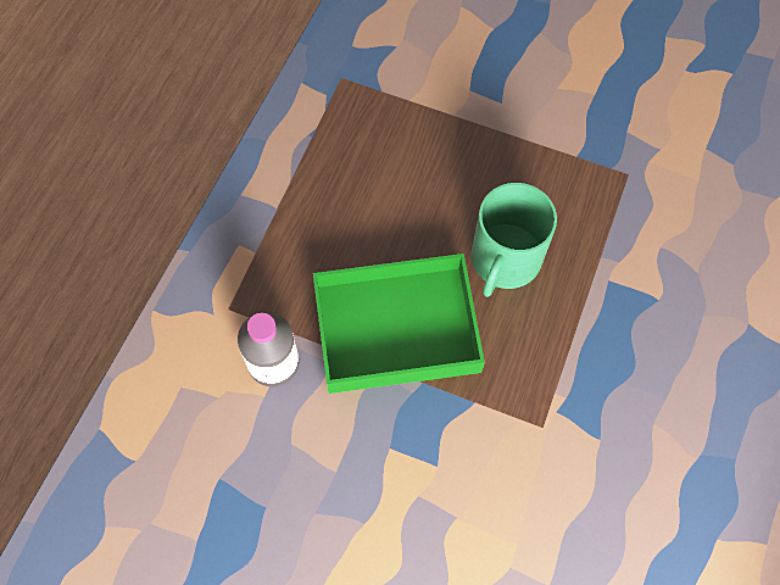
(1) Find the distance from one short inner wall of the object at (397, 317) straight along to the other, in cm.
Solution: 17.4
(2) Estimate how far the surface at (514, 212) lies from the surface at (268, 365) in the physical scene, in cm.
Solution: 35.8
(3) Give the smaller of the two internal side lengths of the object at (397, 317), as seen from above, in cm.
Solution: 13.0
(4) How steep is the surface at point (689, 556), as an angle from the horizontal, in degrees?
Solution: 0
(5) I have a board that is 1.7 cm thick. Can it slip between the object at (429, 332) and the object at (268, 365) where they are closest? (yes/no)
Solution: yes
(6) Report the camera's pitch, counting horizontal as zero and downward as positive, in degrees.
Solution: 68
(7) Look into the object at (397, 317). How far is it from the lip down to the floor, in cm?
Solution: 3.5
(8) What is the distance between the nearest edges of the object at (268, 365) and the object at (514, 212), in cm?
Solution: 22.6
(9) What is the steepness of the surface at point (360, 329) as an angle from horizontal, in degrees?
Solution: 0
